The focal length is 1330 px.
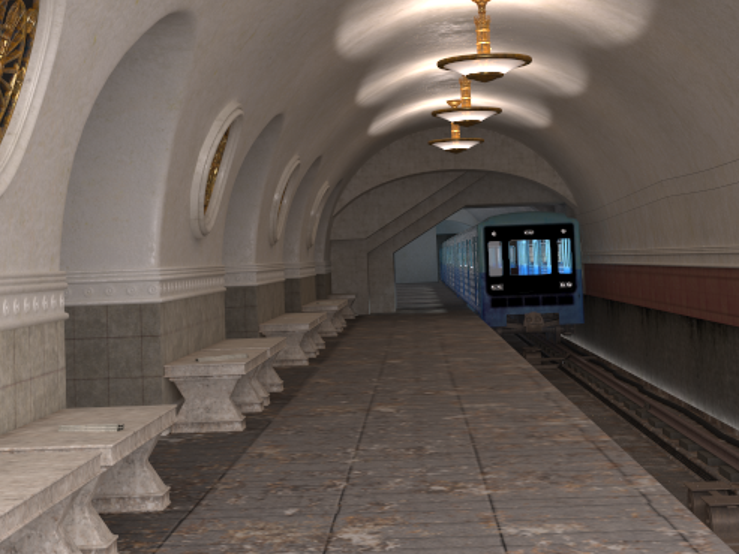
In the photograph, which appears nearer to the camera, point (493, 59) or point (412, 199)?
point (493, 59)

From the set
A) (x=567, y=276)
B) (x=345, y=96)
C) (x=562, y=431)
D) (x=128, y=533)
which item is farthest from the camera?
(x=567, y=276)

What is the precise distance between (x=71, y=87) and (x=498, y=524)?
3.05 meters

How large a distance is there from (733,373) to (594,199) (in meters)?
9.70

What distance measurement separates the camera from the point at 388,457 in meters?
8.36

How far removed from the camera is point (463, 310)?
98.7ft

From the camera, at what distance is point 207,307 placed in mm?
12120

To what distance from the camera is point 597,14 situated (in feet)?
46.0

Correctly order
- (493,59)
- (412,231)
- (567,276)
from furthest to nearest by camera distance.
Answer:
(412,231) > (567,276) > (493,59)

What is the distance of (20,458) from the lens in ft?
17.3

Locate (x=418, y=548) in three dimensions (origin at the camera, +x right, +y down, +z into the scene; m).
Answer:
(0.21, 1.14, 5.74)

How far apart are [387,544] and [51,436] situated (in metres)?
1.55

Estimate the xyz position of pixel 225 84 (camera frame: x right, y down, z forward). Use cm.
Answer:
(-117, -156, 1069)

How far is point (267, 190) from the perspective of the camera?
16.1 metres

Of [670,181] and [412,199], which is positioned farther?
[412,199]

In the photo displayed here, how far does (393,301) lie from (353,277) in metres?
1.34

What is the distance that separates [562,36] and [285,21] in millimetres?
5705

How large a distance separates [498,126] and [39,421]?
70.0 feet

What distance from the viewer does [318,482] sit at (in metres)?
7.51

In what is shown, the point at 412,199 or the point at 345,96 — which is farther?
the point at 412,199

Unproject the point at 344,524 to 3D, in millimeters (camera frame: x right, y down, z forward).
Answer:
(-118, 1149, 6309)

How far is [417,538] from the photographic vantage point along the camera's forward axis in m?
5.95

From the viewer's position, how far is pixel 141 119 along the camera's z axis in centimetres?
957
